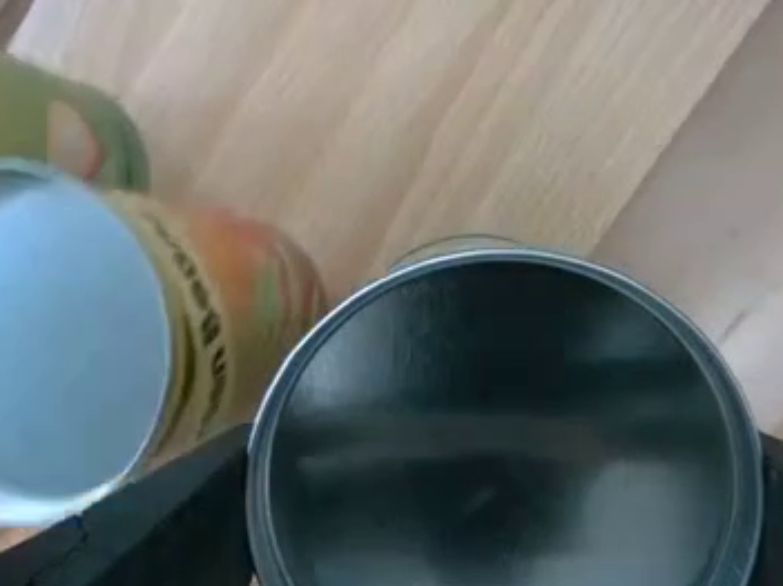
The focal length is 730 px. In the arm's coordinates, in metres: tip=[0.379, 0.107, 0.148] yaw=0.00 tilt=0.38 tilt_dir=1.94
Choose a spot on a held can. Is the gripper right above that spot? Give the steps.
Held can: pixel (505, 506)
Where the gripper would land: (494, 455)
Offset right in the picture ≈ 0.002 m
Offset up in the picture ≈ -0.004 m
Picture right, in the arm's axes = (cos(yaw), sin(yaw)) = (cos(0.00), sin(0.00)) = (1.000, 0.000)
Picture up, in the arm's axes = (-sin(yaw), cos(yaw)) = (0.000, 1.000)
Move = offset right * picture right + offset up * picture up = 0.002 * (1.000, 0.000) + (-0.004) * (0.000, 1.000) = (0.002, -0.004) m
Target = tip + move = (0.379, 0.107) + (0.002, -0.004) = (0.381, 0.103) m
Length of the move = sqrt(0.002^2 + (-0.004)^2) = 0.004 m
Lined up (within 0.02 m)? 0.004 < 0.02, so yes
